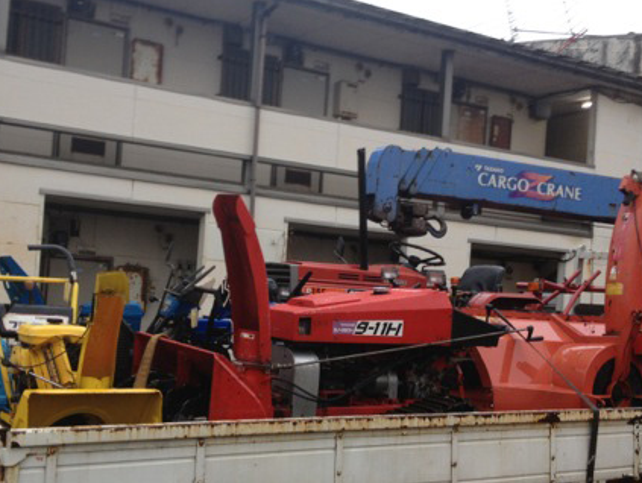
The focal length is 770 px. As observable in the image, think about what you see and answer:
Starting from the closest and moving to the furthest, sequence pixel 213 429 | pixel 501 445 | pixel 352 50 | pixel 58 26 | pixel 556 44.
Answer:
1. pixel 213 429
2. pixel 501 445
3. pixel 58 26
4. pixel 352 50
5. pixel 556 44

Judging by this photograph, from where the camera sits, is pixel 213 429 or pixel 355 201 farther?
pixel 355 201

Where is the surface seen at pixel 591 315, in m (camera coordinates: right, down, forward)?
(2.99, 0.82, 8.69)

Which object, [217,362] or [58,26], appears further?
[58,26]

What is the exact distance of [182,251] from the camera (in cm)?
1436

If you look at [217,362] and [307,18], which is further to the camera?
[307,18]

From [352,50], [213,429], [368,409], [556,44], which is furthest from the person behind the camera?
[556,44]

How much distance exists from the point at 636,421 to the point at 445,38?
441 inches

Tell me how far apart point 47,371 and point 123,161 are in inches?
352

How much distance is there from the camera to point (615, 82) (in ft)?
57.4

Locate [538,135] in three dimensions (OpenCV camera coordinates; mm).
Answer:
(5227, -2541, 18904)

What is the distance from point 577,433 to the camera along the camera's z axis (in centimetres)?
497

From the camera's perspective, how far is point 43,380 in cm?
509

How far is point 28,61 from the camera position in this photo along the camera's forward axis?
11325 mm

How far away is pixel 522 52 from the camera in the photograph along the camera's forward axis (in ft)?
52.5

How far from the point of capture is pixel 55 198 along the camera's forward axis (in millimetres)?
11829

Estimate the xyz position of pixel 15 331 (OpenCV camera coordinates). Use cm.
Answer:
(-231, 68, 579)

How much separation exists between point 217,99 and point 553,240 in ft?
26.8

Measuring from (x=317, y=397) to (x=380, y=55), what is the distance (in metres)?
12.1

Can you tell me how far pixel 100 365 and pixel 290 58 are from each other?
11.3 metres

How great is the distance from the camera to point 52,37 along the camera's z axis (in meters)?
13.2

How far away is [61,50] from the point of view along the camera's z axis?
517 inches

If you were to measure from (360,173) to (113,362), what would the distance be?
3423 mm
